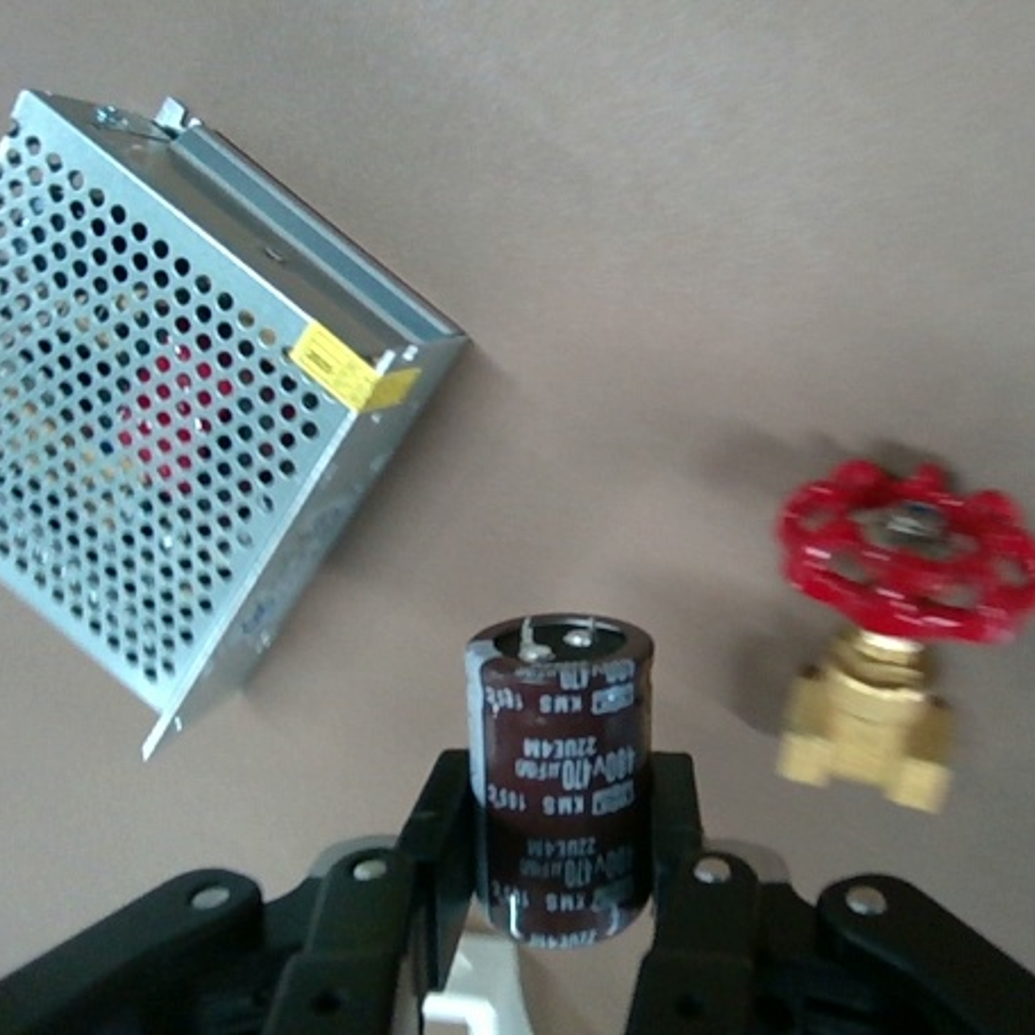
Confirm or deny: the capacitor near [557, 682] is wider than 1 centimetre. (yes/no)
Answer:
yes
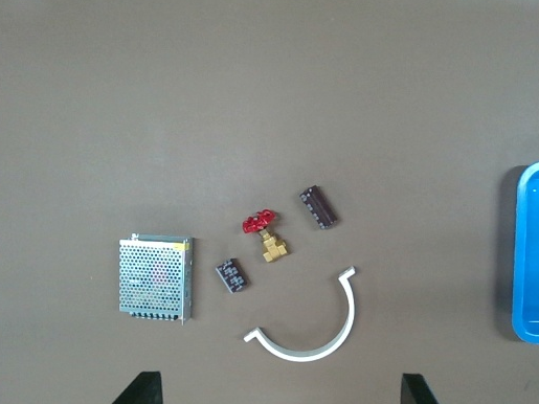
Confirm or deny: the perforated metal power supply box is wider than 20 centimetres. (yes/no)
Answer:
no
